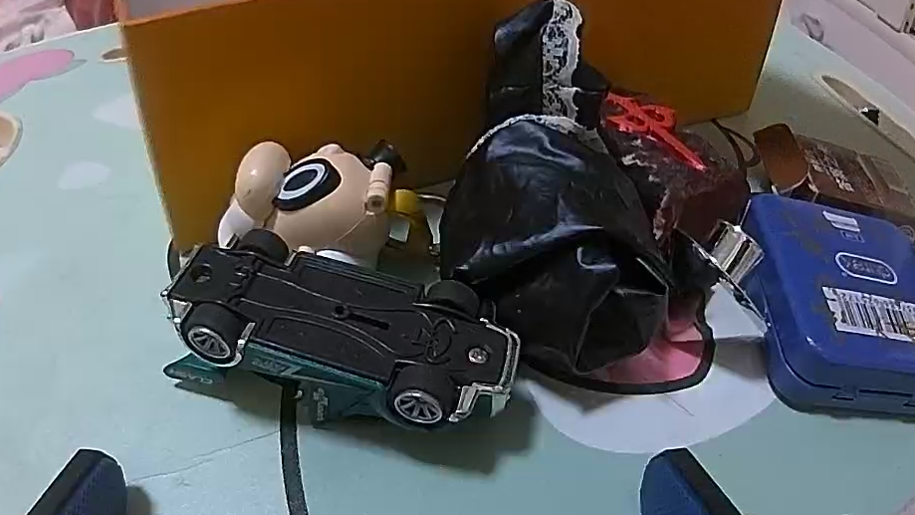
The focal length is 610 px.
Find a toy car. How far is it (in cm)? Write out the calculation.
Location: (364, 343)
Edges: (165, 291), (511, 385)
Apparent size = sqrt((511 - 165)**2 + (385 - 291)**2) = 359 px
Real size ~ 6.9 cm
Distance from the camera = focal length * real size / apparent size = 610 * 6.9 / 359 = 11.7 cm
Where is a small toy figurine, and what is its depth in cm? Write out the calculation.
Location: (326, 203)
Edges: (235, 185), (391, 206)
Apparent size = sqrt((391 - 235)**2 + (206 - 185)**2) = 157 px
Real size ~ 3.5 cm
Distance from the camera = focal length * real size / apparent size = 610 * 3.5 / 157 = 13.6 cm
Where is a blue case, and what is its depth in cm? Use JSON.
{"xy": [862, 334], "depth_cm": 11.3}
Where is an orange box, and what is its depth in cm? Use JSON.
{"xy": [310, 24], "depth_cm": 12.9}
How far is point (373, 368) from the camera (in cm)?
10.8
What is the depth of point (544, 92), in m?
0.14
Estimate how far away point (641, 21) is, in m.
0.17
